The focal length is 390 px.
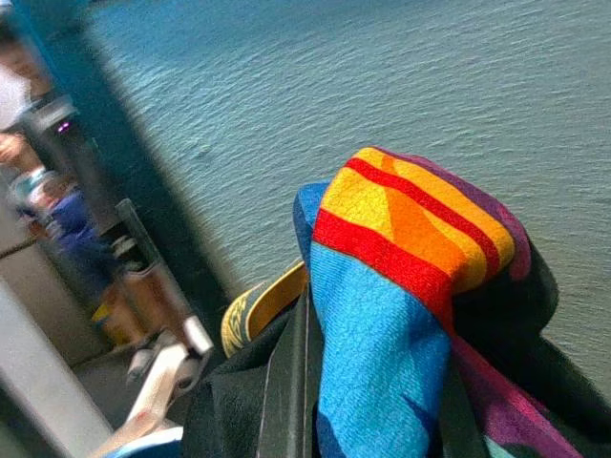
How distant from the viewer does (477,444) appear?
0.206ft

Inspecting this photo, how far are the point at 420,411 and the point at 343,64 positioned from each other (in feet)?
0.526

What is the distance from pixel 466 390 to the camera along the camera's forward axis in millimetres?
72

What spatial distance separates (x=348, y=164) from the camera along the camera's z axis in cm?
8.2

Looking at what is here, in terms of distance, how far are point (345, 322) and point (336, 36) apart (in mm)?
154

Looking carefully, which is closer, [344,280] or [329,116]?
[344,280]

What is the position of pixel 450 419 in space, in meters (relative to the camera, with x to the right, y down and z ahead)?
(0.024, 0.033, 0.065)

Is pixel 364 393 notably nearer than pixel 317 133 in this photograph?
Yes

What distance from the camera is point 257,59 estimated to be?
0.604 feet

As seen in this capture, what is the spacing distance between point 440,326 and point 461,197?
0.028 meters

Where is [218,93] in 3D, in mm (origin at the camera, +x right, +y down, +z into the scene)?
(-44, -65, 191)

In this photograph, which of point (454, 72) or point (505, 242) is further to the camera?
point (454, 72)

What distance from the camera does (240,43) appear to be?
183 millimetres

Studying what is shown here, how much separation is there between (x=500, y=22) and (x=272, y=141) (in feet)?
0.383

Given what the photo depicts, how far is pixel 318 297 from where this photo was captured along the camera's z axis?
0.232 feet

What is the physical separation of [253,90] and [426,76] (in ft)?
0.270

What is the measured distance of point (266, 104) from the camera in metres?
0.190

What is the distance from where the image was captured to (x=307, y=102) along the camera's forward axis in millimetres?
188

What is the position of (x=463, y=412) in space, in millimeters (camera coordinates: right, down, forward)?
(27, 32, 66)

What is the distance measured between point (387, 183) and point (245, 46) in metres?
0.139

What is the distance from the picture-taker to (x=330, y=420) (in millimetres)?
60
